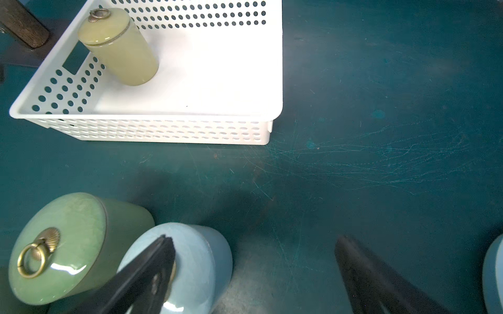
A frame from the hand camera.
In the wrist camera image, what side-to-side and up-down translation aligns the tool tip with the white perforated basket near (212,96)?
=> left by 2.8 inches and up by 1.1 inches
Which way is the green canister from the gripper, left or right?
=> left
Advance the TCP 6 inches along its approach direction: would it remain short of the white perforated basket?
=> yes
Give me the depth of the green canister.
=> 5.9 inches
